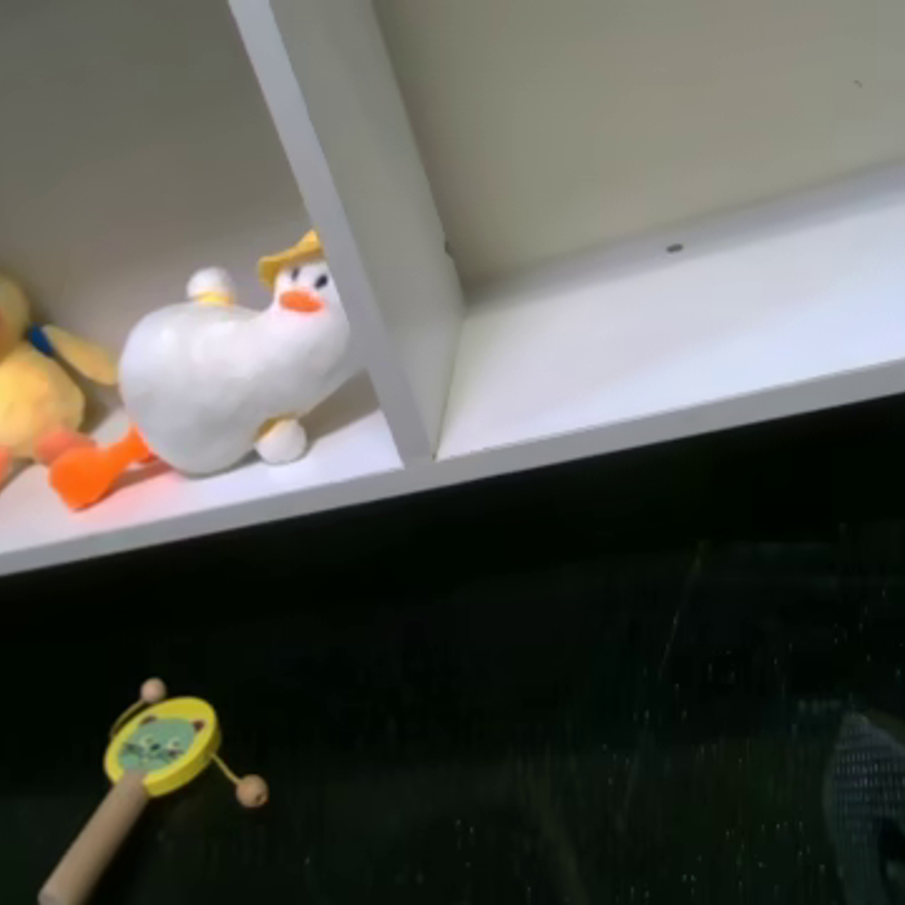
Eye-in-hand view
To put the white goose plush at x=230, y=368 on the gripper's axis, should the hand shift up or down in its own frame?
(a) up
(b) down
b

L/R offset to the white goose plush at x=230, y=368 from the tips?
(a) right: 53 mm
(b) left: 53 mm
b

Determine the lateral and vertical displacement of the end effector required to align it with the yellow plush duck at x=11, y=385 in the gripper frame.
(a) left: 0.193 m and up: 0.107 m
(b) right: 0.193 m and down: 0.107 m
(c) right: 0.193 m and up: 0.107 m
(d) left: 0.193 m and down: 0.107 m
d

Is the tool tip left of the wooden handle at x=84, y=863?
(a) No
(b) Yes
a

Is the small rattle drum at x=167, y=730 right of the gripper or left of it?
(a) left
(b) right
a

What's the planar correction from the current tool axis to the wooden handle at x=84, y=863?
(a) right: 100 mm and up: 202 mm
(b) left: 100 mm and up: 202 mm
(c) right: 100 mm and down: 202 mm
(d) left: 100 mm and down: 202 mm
d

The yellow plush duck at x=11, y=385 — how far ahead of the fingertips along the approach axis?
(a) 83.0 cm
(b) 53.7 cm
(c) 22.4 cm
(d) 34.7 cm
d

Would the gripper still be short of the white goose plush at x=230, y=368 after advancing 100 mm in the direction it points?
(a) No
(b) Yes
b

